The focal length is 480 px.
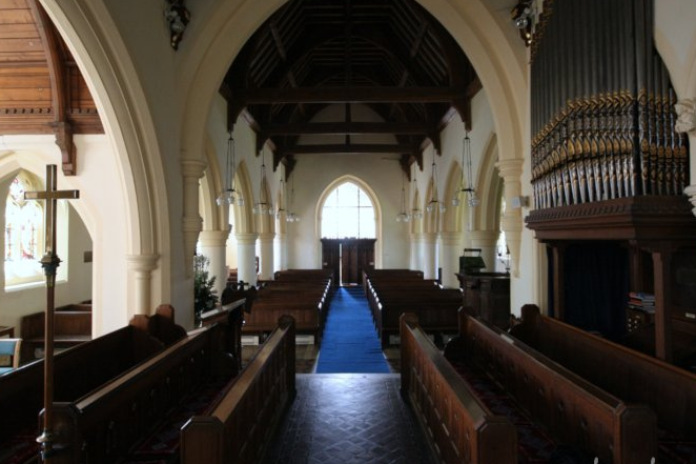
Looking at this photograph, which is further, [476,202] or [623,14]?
[476,202]

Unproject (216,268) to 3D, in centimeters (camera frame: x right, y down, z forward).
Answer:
(-233, 64, 851)

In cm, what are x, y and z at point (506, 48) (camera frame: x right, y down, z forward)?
(154, -178, 470)

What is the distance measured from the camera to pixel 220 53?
480cm

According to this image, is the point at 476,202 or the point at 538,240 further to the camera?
the point at 476,202

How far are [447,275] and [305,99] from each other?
18.9 ft

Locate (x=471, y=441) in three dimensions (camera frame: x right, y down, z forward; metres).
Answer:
(0.53, 0.90, 2.13)

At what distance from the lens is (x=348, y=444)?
3320 mm

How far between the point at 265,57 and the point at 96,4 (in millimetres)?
5746

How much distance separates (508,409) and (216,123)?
20.4 ft

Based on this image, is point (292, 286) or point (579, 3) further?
point (292, 286)

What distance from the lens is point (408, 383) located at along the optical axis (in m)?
4.23

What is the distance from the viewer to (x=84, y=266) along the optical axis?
9.09 metres

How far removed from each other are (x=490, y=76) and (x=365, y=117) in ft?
35.0

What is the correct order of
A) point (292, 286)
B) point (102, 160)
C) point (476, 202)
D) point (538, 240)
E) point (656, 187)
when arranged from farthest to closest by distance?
point (292, 286) → point (476, 202) → point (102, 160) → point (538, 240) → point (656, 187)

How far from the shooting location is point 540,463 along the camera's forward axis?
250 centimetres

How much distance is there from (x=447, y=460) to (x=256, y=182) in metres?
9.02

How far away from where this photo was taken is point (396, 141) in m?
15.4

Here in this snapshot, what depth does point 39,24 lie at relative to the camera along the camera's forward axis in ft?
14.7

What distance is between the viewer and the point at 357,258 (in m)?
16.6

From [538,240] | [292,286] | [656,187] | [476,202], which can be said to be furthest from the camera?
[292,286]

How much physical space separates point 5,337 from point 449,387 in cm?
705

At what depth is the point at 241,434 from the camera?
2.51 m
